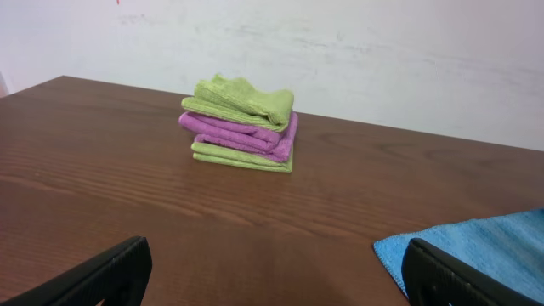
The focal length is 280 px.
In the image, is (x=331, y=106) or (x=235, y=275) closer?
(x=235, y=275)

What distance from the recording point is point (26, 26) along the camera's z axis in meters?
0.634

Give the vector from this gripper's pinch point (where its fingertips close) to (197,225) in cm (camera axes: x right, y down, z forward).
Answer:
(-8.7, 4.9, 22.0)

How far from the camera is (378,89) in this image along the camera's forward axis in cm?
61.5

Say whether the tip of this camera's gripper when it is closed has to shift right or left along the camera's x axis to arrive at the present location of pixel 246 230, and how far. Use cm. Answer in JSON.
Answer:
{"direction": "left", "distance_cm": 3.2}

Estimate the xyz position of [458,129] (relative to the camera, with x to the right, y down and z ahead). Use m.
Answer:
(0.423, -0.055, 0.629)

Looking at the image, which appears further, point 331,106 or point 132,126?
point 331,106

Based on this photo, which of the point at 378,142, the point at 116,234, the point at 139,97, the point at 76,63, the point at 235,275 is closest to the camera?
the point at 235,275

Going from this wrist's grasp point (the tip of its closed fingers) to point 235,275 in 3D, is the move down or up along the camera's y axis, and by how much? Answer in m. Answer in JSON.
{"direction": "down", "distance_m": 0.085}

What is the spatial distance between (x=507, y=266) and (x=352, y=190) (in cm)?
19.5

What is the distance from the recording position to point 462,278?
0.065 metres

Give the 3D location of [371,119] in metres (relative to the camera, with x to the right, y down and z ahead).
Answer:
(0.230, -0.081, 0.649)

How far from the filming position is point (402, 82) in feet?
1.973

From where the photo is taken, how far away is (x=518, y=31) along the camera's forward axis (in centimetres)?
52.9

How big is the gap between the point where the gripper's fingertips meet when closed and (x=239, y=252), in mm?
212

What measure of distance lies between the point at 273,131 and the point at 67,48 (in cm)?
59.8

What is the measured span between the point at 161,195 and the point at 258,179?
0.133 metres

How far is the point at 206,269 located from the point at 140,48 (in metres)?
0.569

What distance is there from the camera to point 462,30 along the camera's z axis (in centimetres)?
54.1

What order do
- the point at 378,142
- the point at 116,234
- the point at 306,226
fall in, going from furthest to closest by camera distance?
1. the point at 378,142
2. the point at 306,226
3. the point at 116,234

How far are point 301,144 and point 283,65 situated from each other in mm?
222

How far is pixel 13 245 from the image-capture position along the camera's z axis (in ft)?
0.878

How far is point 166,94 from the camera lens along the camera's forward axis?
62.7 centimetres

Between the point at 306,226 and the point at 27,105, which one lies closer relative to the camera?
the point at 306,226

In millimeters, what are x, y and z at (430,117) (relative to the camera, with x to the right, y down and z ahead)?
(356, -82, 625)

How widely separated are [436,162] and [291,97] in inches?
11.51

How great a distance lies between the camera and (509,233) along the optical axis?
363 mm
